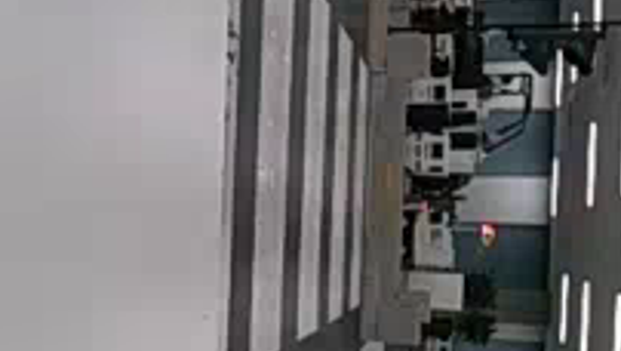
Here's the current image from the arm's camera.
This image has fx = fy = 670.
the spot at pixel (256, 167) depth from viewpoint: 3.23 meters
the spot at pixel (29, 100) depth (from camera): 0.35 meters
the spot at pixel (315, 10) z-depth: 4.33 meters
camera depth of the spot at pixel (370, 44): 6.46 meters
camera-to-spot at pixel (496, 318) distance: 12.34 meters
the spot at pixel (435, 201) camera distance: 9.70 meters
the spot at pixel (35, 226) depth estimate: 0.36 meters
